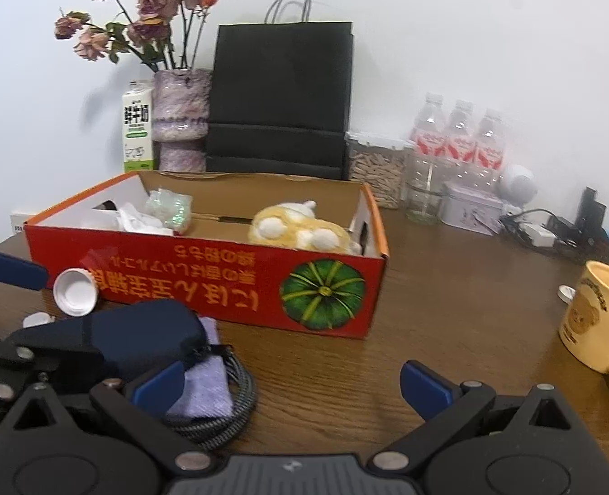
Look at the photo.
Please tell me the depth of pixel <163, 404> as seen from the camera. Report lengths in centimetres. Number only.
10.3
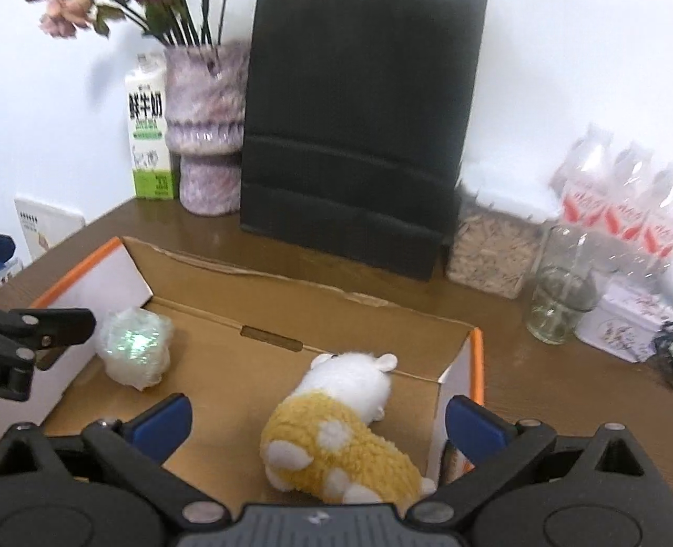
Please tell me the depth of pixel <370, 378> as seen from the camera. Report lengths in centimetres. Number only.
25.8
